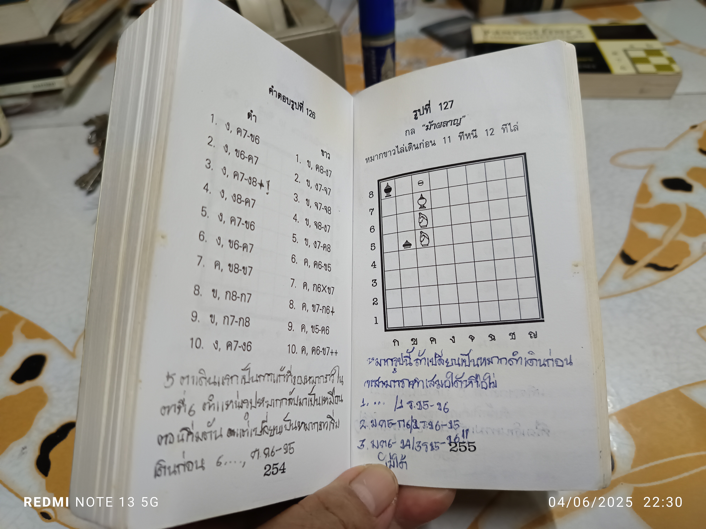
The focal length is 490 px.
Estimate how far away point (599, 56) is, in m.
0.454
